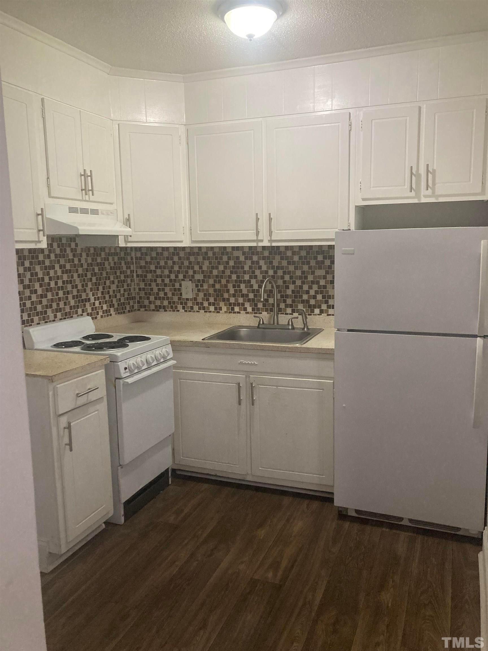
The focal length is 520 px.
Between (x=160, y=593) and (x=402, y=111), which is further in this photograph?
(x=402, y=111)

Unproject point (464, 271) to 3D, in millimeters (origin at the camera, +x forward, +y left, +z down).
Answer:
(2395, -1019, -248)

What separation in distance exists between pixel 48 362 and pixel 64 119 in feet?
4.19

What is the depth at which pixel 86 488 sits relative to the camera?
8.20 ft

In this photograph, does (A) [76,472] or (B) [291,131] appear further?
(B) [291,131]

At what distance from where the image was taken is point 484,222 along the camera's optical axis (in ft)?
9.85

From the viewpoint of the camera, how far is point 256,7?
7.26 ft

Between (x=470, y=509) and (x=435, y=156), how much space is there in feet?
5.95

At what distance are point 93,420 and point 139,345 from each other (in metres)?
0.48

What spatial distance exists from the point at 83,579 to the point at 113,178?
7.22ft

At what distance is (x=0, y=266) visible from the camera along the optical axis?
2.02ft

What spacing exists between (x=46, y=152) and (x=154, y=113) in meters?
0.85

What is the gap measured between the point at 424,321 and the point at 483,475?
2.60 feet

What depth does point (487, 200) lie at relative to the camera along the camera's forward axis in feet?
9.51

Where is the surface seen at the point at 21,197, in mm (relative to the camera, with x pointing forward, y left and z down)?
(2475, 1063, -611)

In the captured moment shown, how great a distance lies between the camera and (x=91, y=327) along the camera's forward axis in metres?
3.33

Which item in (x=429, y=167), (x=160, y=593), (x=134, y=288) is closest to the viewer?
(x=160, y=593)

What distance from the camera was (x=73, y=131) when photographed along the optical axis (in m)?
2.79

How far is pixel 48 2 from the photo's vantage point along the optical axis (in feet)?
7.24

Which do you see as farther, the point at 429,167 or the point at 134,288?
the point at 134,288

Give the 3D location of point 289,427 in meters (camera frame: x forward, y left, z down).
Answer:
(2.97, -0.26, 0.59)

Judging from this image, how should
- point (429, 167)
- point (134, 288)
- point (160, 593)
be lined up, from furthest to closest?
1. point (134, 288)
2. point (429, 167)
3. point (160, 593)

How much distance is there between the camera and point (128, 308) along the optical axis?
3826 millimetres
